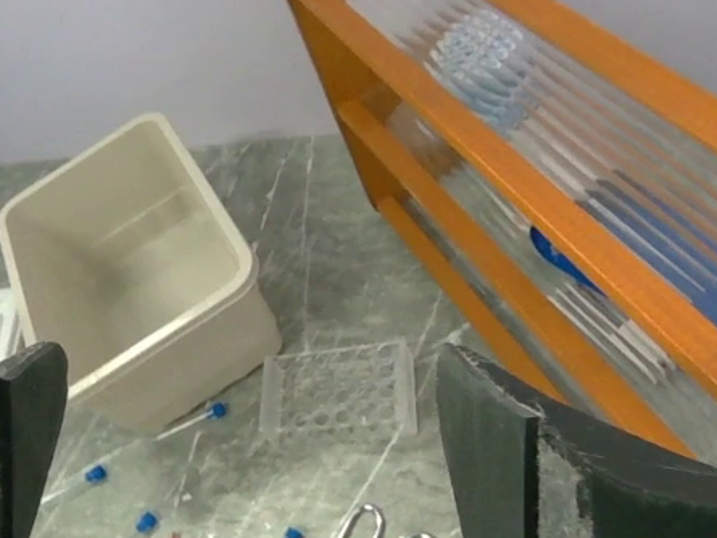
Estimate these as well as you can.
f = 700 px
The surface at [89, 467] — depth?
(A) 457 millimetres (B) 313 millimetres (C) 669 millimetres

C

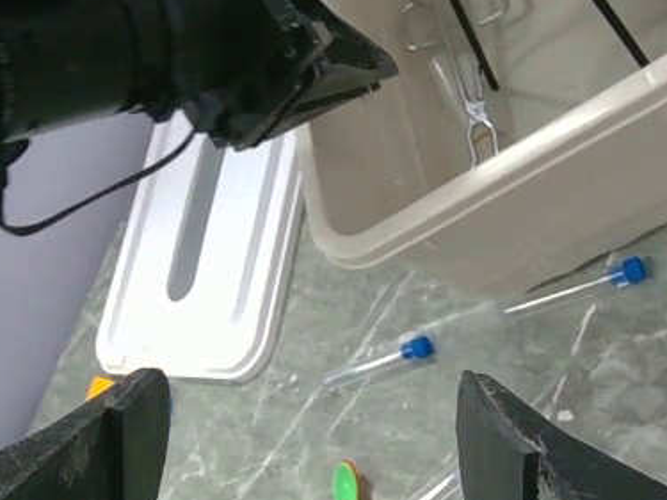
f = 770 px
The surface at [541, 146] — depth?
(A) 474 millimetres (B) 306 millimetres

B

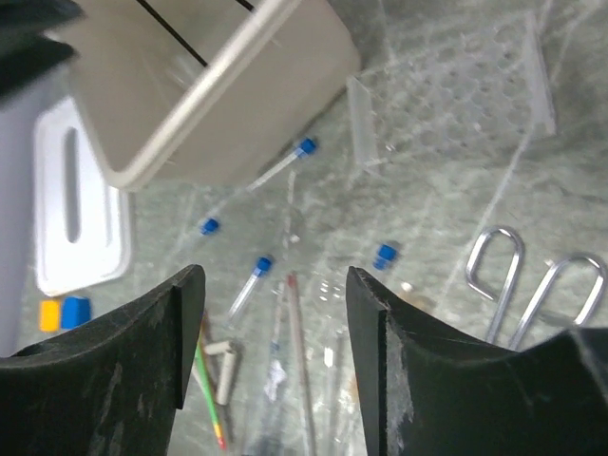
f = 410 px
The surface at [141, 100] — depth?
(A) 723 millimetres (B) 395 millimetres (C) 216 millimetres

B

